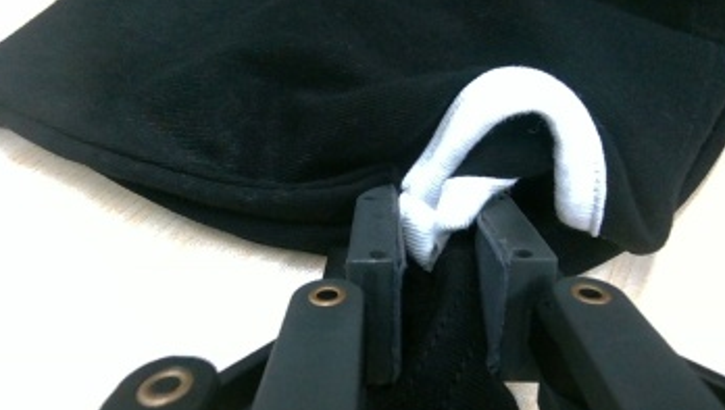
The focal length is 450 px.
(1) Does the camera see the surface at <507, 361> at a greater distance than the surface at <334, 121>? Yes or no?
Solution: No.
(2) Give me the range from the camera to the surface at <432, 392>. Round it.
Solution: 3 inches.
(3) Where along the depth axis is the surface at <248, 238>, counting from the camera? Round it.
Solution: 5 inches.
(4) Give the depth of the surface at <5, 94> relative to the camera. Round it.
Solution: 5 inches.
(5) How much further away from here is the surface at <176, 3> than the surface at <292, 338>? Round it.
Solution: 4 inches.
(6) If you stretched a string from the surface at <248, 238> straight to the surface at <5, 94>, how long would it be? Round it.
Solution: 3 inches.
